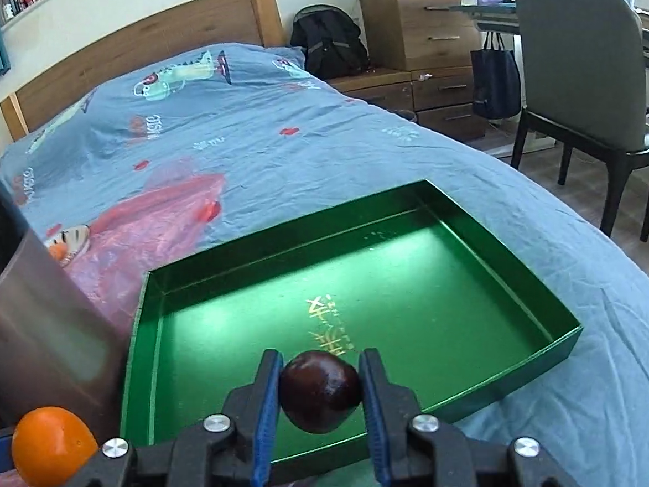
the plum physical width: 2.8 cm
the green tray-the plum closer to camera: The plum
